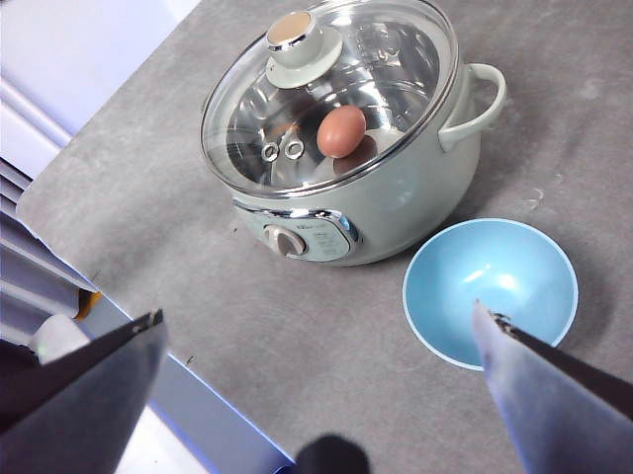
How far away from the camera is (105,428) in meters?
0.098

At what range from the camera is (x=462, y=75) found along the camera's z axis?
34.0 cm

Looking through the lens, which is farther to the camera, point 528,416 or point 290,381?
point 290,381

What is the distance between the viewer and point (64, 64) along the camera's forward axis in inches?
51.56

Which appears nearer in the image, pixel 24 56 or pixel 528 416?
pixel 528 416

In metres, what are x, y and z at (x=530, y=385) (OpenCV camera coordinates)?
(0.048, 0.035, 0.104)

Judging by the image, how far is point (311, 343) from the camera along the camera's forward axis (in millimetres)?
417

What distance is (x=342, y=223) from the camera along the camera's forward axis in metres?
0.351

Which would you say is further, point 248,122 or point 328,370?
point 248,122

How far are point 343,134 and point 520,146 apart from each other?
6.87 inches

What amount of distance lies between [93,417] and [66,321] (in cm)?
56.9

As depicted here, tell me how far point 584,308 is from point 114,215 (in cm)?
58.8

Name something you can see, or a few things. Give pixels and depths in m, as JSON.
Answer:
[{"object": "plate", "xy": [490, 291], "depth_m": 0.368}, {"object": "steamer", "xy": [415, 207], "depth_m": 0.364}, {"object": "brown egg", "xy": [341, 131], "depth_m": 0.426}, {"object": "lid", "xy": [396, 59], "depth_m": 0.427}]

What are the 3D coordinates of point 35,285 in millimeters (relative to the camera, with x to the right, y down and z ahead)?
(-1031, 180, 1596)

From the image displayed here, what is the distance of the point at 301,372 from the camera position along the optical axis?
15.97 inches

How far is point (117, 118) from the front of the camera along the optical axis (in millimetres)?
786

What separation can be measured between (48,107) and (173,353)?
1.214 meters

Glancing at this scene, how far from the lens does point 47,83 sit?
131.3cm
